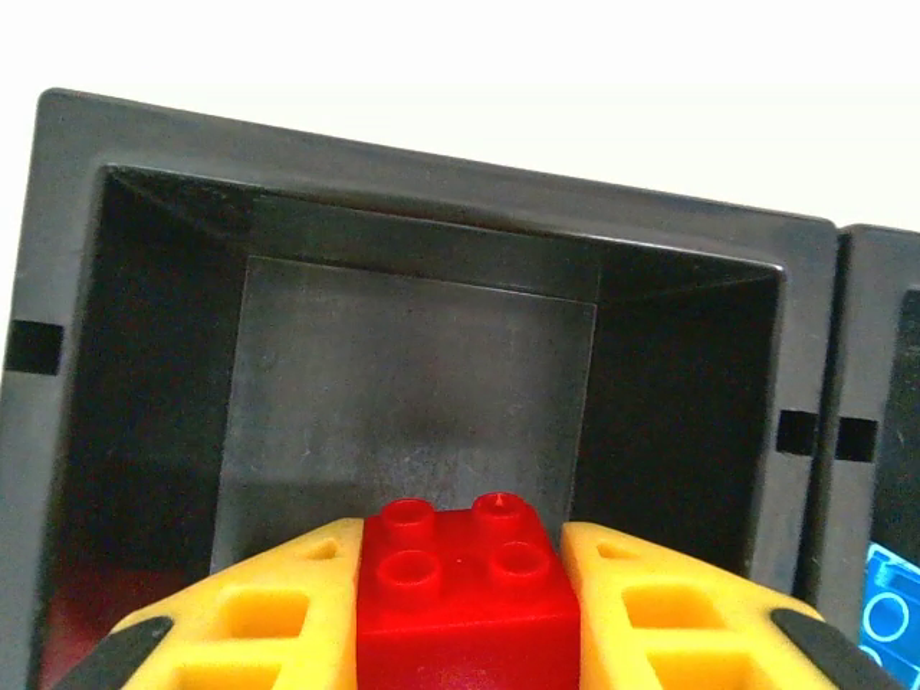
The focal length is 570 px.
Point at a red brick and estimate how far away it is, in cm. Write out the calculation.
Location: (463, 568)
Endpoints: (358, 591), (572, 591)
Span in the image = 572 - 358 = 214 px
Actual span ≈ 2.7 cm
Depth = focal length × actual span / span in the image = 570 × 2.7 / 214 = 7.2 cm
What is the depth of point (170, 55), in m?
0.150
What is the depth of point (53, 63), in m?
0.146
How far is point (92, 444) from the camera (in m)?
0.083
